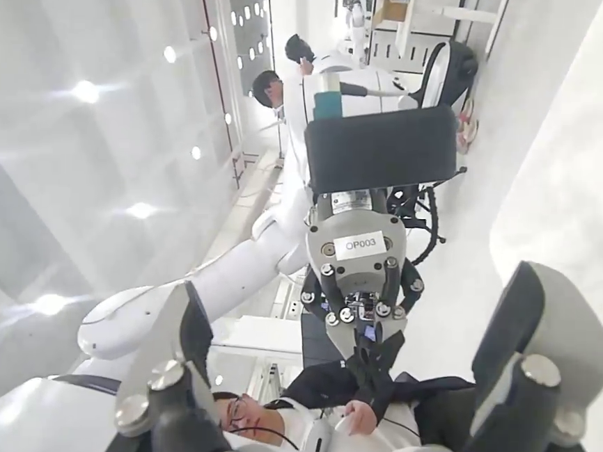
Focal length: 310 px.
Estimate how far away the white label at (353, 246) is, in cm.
21.7
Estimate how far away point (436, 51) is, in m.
2.631
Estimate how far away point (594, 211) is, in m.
0.313
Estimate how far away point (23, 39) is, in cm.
322.7
